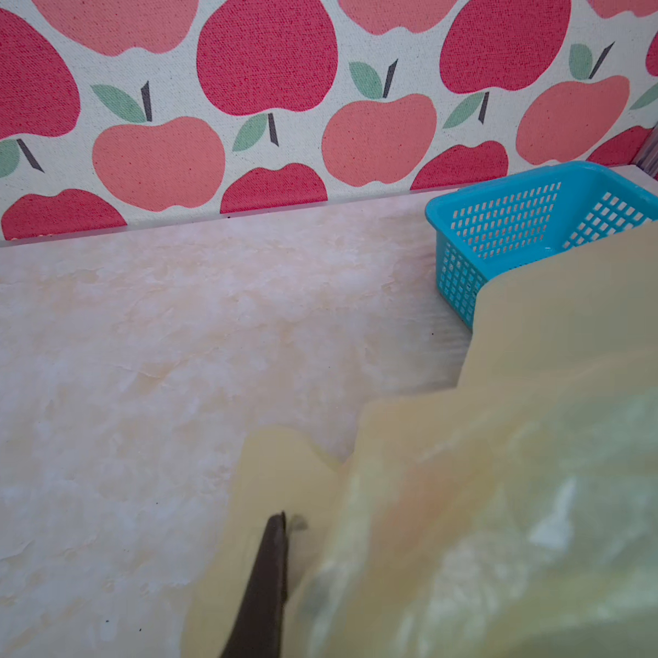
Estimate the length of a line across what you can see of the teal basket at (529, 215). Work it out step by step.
True span ≈ 25.4 cm
Edges: (436, 272), (613, 172)
Span in pixels = √((613 - 436)² + (272 - 172)²) = 203 px
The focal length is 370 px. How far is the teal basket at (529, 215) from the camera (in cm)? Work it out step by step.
Depth = focal length × true span / span in pixels = 370 × 25.4 / 203 = 46.3 cm
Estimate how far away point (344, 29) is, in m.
0.477
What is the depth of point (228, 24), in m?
0.450
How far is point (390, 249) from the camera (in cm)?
53.6
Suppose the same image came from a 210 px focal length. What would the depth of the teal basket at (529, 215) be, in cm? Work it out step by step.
Depth = focal length × true span / span in pixels = 210 × 25.4 / 203 = 26.3 cm
